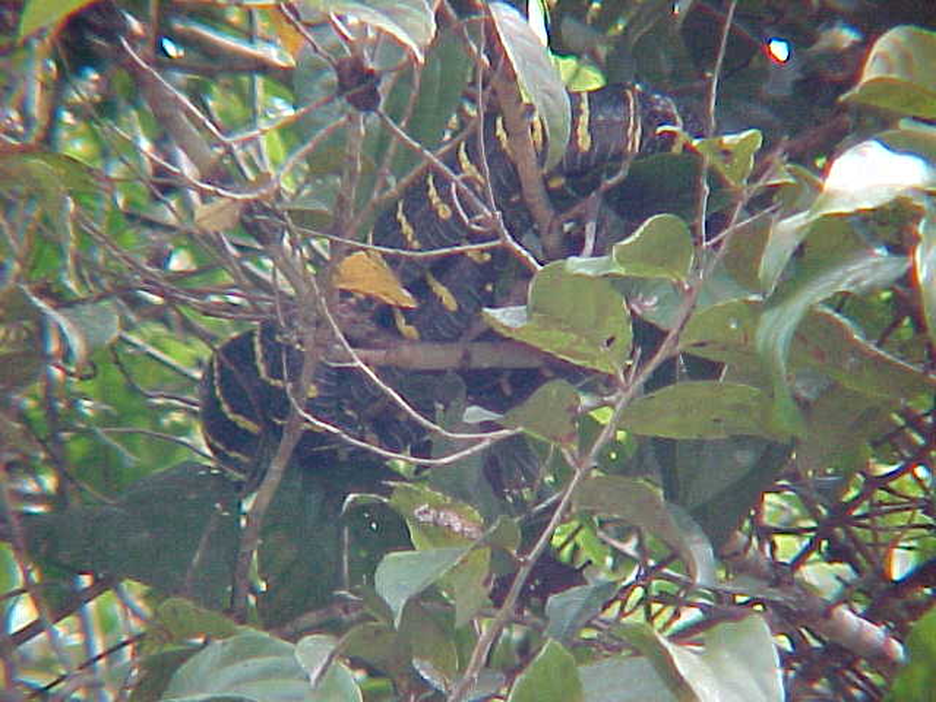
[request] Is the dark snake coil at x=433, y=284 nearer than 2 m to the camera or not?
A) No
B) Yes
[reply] B) Yes
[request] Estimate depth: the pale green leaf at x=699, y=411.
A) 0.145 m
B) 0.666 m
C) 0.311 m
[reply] B) 0.666 m
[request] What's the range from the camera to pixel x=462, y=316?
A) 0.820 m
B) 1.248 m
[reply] A) 0.820 m
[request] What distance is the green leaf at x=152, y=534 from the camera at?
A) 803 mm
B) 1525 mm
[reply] A) 803 mm
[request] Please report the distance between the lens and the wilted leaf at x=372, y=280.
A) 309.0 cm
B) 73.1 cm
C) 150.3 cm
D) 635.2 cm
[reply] B) 73.1 cm
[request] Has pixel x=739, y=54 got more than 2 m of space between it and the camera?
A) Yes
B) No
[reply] B) No
